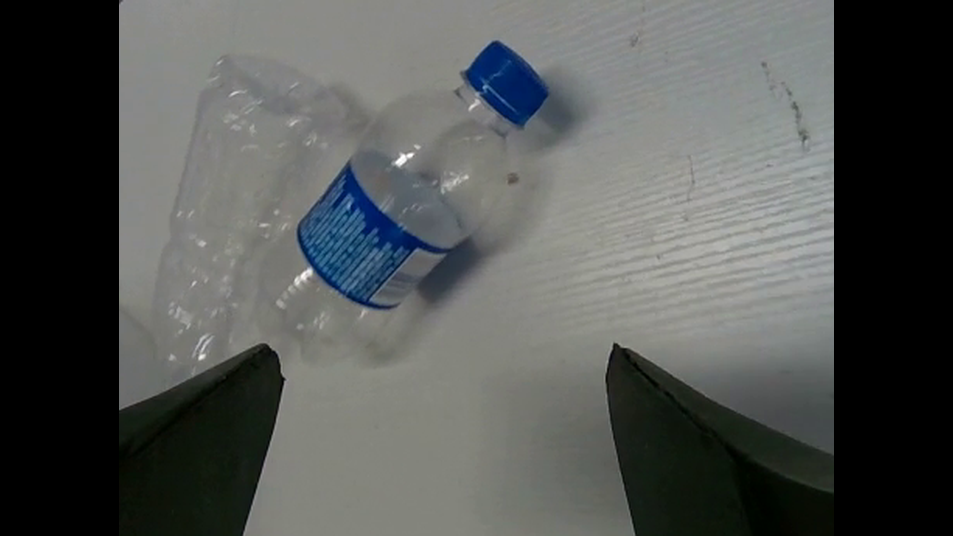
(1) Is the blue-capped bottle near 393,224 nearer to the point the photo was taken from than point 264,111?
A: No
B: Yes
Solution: B
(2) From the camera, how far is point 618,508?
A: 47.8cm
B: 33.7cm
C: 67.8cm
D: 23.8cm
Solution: D
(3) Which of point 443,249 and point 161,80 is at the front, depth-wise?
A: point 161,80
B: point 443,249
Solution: B
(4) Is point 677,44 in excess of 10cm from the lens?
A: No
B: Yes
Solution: B
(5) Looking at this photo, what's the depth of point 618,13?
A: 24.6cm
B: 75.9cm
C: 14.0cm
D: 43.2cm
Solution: A
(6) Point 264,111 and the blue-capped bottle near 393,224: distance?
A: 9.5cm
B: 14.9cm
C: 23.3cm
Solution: A
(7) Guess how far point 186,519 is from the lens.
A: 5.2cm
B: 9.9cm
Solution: B
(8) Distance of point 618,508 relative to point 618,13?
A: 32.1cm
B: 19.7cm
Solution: B
